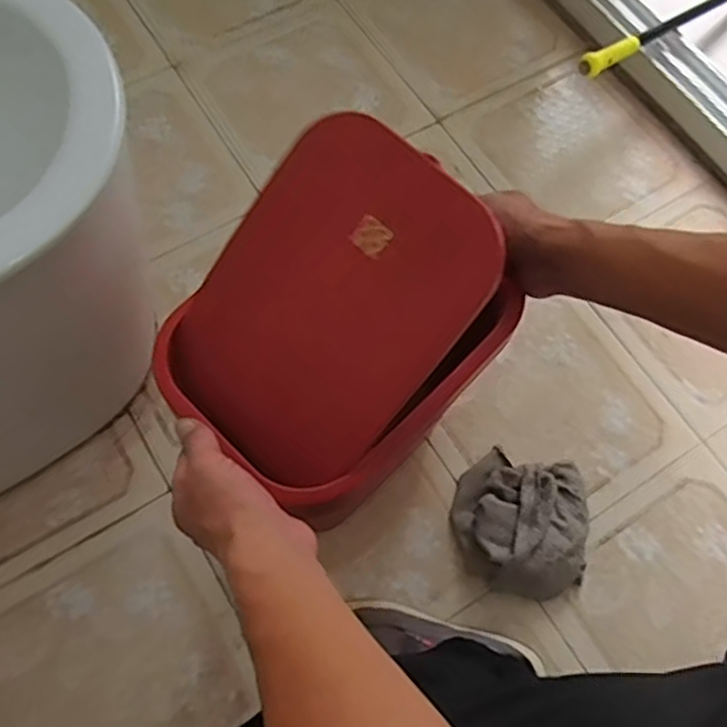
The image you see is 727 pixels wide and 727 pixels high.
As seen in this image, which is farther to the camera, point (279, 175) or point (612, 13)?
point (612, 13)

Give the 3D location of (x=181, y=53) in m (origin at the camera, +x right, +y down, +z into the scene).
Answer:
(-0.285, -0.486, 1.072)

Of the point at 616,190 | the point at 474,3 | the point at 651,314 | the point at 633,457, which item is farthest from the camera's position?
the point at 474,3

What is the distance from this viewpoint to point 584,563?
79.9 cm

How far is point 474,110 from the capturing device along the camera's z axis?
107.0 centimetres

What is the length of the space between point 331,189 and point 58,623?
1.944 feet

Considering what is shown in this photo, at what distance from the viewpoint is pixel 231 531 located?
398mm

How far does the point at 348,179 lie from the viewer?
504 millimetres

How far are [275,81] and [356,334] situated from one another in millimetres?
701

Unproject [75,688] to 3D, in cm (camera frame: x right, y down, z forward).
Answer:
(-31.5, 35.5, 74.9)

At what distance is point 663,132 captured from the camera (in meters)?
1.062

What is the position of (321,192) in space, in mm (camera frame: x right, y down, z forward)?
(-31, -128, 512)

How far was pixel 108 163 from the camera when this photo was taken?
1.997 feet

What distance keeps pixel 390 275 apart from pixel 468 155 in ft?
1.971

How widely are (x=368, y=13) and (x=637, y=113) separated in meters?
0.463

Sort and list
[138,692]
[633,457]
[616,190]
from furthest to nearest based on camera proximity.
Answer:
[616,190] → [633,457] → [138,692]

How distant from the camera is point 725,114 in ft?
3.342

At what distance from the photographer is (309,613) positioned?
13.47 inches

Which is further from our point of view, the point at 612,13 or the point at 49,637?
the point at 612,13

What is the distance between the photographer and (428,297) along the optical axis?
1.658 ft

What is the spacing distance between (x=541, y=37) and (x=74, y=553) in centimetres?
104.0

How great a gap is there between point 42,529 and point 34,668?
0.494ft
